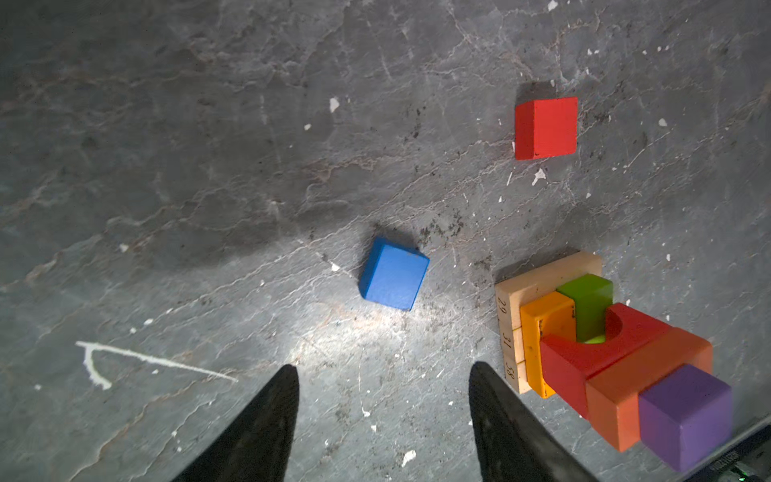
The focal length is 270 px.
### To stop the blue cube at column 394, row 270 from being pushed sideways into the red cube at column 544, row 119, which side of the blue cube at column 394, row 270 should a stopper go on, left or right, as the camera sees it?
Right.

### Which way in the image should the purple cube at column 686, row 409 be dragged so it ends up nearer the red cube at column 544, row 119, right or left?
Left.

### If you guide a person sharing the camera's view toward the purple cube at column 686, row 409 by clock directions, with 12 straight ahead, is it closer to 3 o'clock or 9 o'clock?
3 o'clock.

